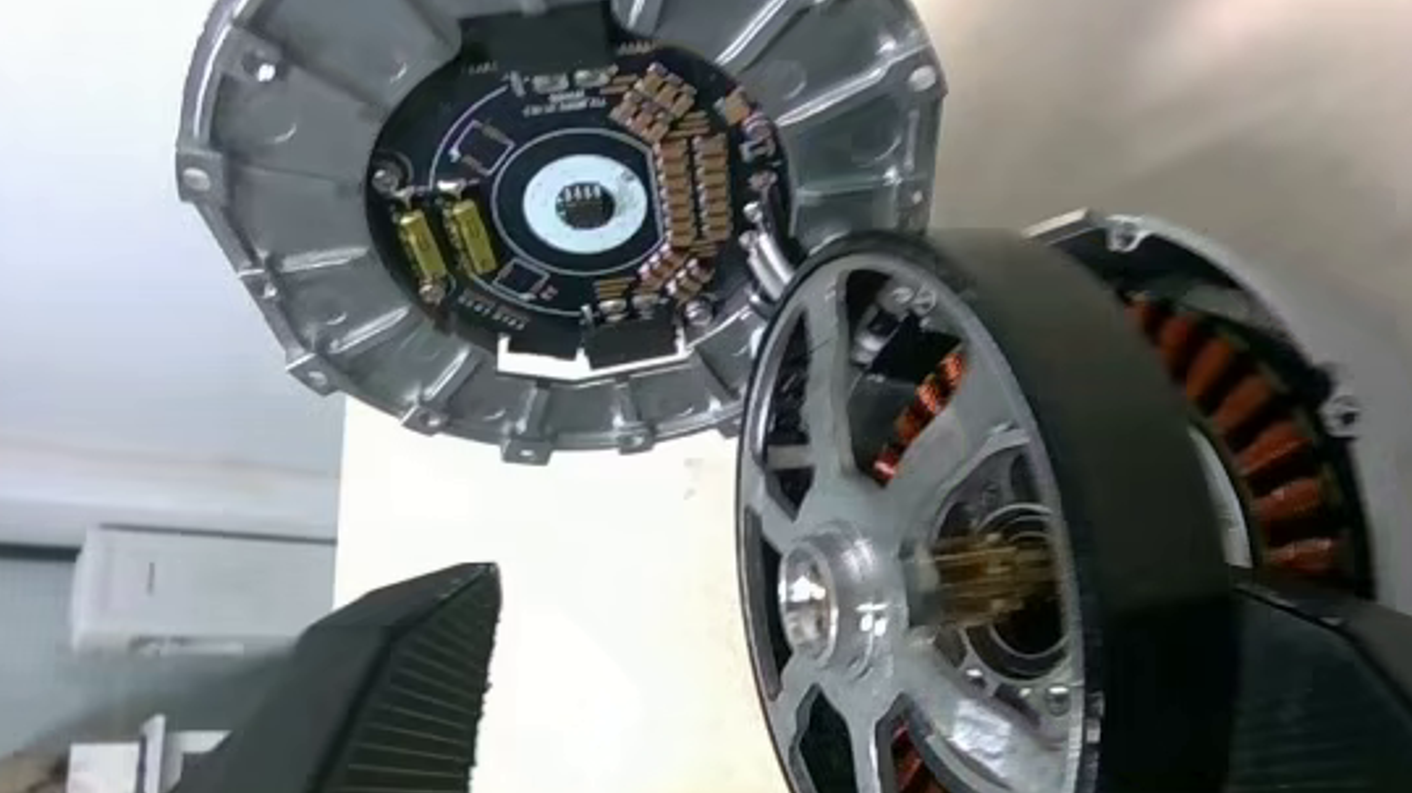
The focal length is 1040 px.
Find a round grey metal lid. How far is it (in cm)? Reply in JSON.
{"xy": [520, 294], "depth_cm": 14.9}
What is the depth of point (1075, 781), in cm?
8.9
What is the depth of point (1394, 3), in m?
0.13
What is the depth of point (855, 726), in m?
0.13
